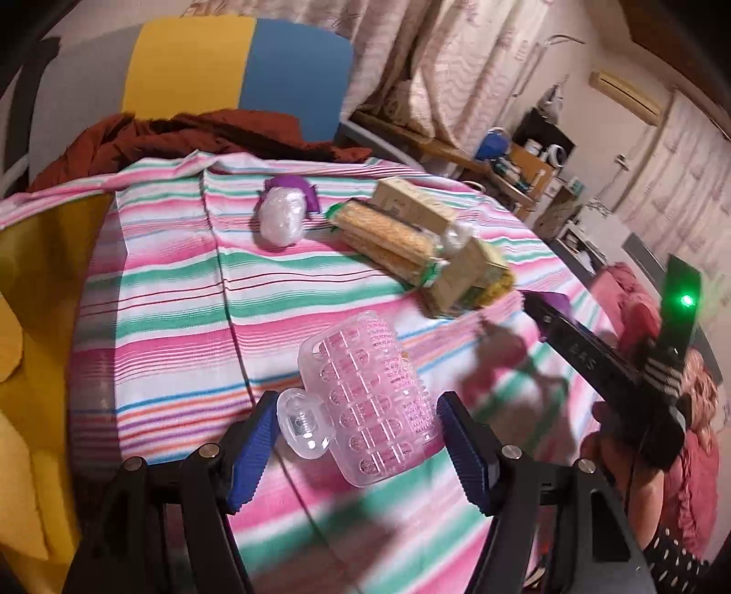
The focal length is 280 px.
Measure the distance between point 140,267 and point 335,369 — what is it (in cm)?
16.9

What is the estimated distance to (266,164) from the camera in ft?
1.039

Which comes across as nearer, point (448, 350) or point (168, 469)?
point (168, 469)

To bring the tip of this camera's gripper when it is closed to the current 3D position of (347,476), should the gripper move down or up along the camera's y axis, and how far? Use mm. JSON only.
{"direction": "down", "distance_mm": 34}

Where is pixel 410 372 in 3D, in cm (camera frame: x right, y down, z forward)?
(2.2, 2.2, 11.4)

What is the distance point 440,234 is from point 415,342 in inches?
6.06

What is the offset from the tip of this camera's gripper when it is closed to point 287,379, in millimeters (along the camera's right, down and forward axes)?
(-39, -2, 18)

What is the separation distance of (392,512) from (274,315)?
5.36 inches

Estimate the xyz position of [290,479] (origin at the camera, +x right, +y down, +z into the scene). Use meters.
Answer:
(-0.032, 0.074, 0.112)

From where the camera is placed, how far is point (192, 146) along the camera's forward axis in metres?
0.346

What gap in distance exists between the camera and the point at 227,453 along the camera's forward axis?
0.073 metres

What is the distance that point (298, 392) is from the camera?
0.119 m

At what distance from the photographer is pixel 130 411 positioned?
0.101 meters

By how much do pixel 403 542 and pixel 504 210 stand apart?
0.780m

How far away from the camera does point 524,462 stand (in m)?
0.068

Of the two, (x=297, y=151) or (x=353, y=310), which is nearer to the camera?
(x=353, y=310)

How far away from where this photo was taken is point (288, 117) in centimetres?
44.5

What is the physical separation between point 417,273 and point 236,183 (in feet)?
0.760

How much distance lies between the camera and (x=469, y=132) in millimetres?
1284

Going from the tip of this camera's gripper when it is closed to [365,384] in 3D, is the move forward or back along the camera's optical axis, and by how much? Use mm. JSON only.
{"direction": "back", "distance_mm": 20}

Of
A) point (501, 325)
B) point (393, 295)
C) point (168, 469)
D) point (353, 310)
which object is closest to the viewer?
point (168, 469)

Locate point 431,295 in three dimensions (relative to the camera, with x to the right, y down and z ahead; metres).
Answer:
(0.063, -0.021, 0.240)

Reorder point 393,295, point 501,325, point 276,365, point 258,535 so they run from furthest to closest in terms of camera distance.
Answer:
point 501,325 > point 393,295 > point 276,365 > point 258,535

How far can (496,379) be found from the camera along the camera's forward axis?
0.207 meters

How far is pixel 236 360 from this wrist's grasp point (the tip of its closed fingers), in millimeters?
70

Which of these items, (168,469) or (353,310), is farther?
(353,310)

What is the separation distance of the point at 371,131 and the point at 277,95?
1.540ft
